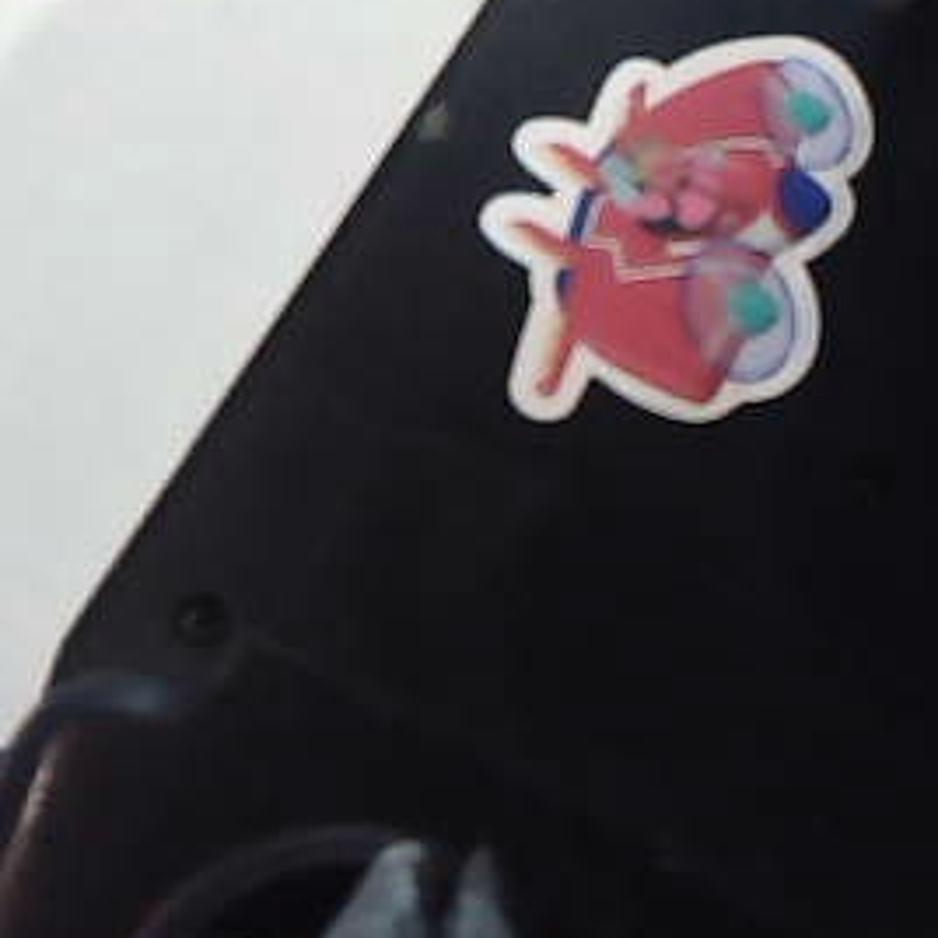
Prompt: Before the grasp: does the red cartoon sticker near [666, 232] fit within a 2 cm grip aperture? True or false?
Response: False.

